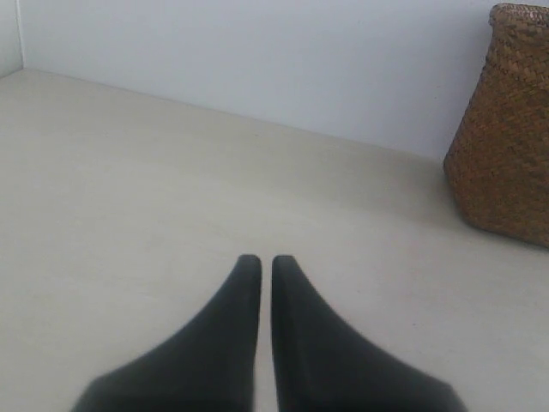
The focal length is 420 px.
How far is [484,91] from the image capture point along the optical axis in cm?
49.7

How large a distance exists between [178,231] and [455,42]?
46.3cm

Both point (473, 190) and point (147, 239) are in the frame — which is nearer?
point (147, 239)

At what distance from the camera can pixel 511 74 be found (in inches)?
17.69

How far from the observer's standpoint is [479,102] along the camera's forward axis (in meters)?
0.51

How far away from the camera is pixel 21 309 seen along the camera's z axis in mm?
319

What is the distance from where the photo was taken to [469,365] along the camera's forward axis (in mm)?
345

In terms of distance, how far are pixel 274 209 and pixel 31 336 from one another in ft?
0.87

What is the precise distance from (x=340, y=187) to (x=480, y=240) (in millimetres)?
175

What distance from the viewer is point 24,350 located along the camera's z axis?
0.29 m

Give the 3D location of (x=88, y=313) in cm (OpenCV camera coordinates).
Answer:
(-14.1, 9.7, 32.6)

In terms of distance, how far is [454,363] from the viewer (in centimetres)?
34.4

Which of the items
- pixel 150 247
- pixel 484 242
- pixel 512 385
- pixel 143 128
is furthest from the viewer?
pixel 143 128

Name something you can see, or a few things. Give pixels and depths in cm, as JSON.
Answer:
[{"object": "wicker basket", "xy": [507, 146], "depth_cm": 47.0}]

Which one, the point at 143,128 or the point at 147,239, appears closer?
the point at 147,239

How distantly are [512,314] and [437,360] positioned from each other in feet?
0.37

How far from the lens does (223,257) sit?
0.40m

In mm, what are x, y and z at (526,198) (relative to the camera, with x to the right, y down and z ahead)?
(282, 13, 475)
